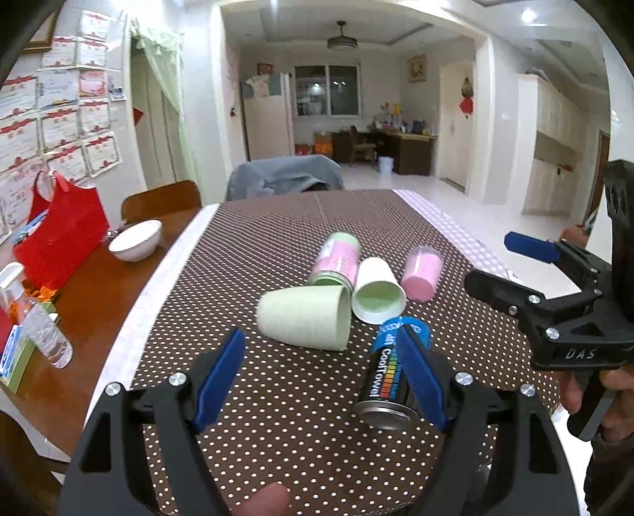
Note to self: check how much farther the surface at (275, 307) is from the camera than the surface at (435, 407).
The surface at (275, 307) is farther by 8 inches.
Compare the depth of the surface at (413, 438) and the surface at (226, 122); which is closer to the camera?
It's the surface at (413, 438).
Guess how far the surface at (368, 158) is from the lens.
172 inches from the camera.
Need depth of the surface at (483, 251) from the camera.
It's 19 inches away.
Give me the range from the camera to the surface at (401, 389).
Approximately 7 inches.
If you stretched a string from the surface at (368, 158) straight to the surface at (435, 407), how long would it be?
It comes to 193 inches.
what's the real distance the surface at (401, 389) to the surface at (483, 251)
~18 inches
